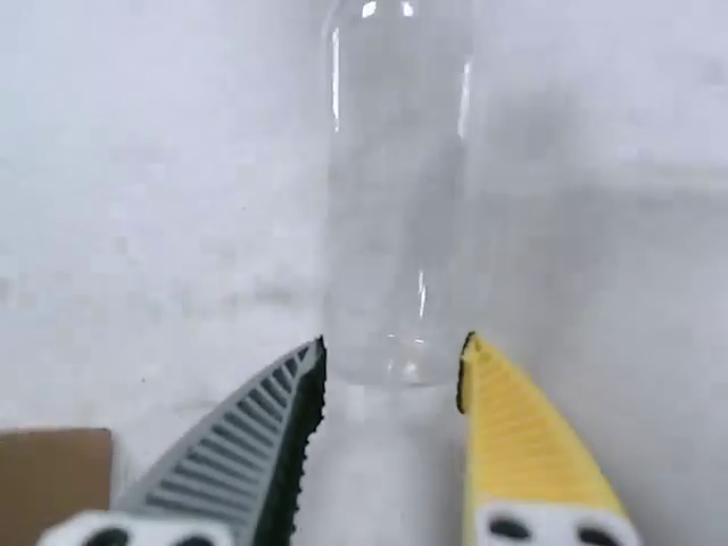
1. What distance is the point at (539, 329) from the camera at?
Approximately 151 millimetres
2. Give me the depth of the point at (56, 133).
Approximately 241 millimetres
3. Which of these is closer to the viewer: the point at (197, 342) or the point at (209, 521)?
The point at (209, 521)
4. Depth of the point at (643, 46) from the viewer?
Approximately 158 millimetres
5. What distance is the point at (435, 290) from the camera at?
Approximately 165 millimetres
